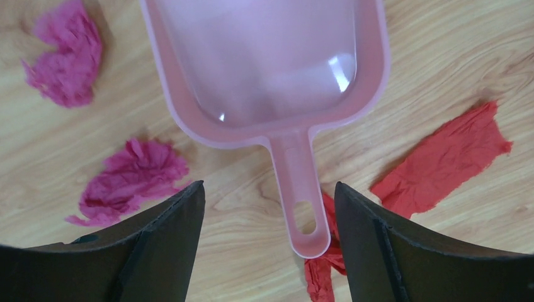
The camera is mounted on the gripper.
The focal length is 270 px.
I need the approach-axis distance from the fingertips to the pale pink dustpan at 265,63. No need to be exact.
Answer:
0.08 meters
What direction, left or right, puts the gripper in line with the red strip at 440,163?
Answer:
right
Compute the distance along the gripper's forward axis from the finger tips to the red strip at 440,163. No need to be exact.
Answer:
0.04 meters
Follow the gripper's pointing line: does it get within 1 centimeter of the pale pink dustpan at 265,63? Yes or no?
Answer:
no
